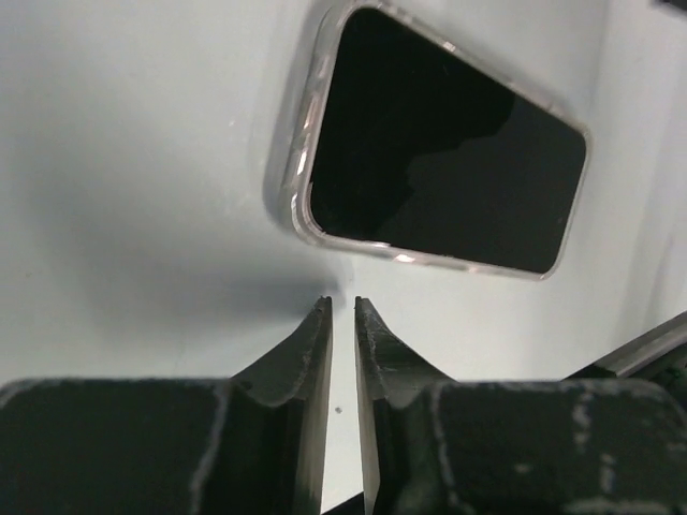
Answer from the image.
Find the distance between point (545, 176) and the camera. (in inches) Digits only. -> 7.3
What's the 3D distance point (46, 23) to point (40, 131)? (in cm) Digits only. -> 2.3
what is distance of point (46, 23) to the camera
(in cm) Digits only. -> 9.1
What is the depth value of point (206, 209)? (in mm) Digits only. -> 118
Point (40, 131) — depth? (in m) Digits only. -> 0.095
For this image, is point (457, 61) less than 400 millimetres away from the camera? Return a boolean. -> true
